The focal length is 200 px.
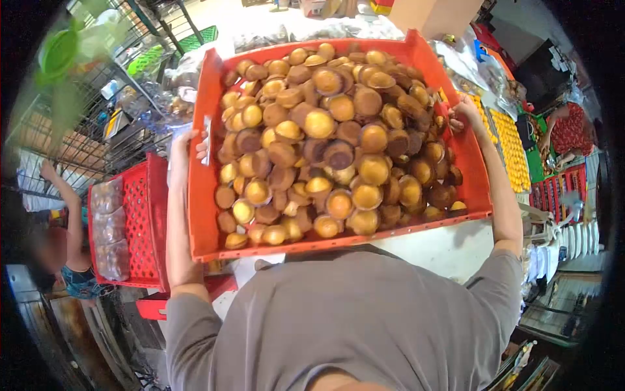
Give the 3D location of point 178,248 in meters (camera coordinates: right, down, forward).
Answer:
(-0.218, 0.084, 0.283)

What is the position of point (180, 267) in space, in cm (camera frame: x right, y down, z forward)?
(-21.6, 11.8, 27.8)

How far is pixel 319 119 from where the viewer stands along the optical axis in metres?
0.283

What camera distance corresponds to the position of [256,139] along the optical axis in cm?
32.5

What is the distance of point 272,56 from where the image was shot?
0.408m

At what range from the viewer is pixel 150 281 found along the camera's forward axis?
1.927ft

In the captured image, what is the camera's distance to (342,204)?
0.317 m

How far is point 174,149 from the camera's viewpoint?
275 millimetres

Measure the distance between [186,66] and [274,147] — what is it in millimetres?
605

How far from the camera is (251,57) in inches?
15.93

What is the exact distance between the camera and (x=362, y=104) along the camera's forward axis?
28.6 centimetres

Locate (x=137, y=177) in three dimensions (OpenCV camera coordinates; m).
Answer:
(-0.735, -0.093, 0.633)

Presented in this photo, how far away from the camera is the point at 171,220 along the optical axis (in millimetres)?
286
